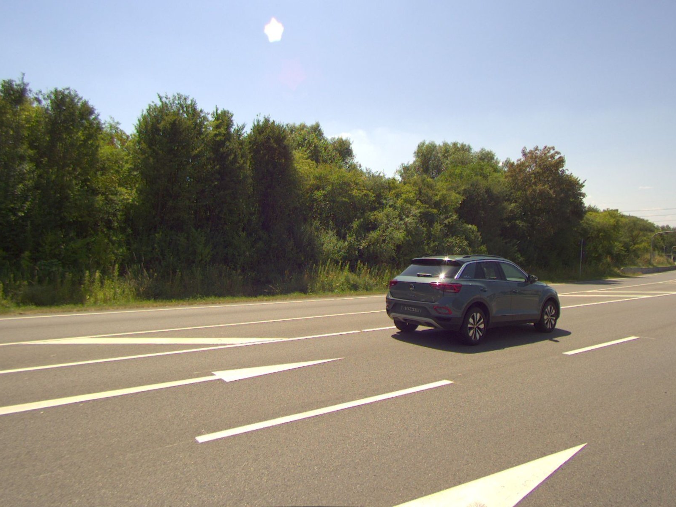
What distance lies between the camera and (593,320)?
10.4m

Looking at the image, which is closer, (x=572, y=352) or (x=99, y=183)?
(x=572, y=352)

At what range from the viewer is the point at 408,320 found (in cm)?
651

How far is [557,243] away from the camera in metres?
40.2

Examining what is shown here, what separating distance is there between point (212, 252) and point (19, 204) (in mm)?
6883

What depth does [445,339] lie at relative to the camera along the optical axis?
7.67 meters

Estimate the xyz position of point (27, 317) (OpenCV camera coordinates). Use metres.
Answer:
(-6.93, 1.38, 8.92)

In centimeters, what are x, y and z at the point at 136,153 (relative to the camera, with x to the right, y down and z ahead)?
(-788, -376, 1587)

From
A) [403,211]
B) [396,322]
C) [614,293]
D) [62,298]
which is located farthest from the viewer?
[403,211]

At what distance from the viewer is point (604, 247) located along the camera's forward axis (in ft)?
177

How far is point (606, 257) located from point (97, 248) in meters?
56.5

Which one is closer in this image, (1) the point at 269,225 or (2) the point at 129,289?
(2) the point at 129,289

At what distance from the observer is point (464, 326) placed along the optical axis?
24.5 ft

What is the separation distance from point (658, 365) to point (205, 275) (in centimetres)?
1417

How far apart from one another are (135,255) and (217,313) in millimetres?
7114

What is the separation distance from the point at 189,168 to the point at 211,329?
10318 millimetres

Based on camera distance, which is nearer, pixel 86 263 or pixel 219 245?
pixel 86 263

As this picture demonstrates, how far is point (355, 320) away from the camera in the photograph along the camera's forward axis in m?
6.94

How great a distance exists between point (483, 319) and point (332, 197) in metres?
18.7

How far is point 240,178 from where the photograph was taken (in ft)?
61.5

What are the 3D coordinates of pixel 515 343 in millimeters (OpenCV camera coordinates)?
(3085, 1518, 7427)

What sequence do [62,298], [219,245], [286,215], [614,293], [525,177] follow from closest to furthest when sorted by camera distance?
[62,298] < [219,245] < [614,293] < [286,215] < [525,177]

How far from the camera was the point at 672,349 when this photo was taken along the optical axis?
23.8 feet
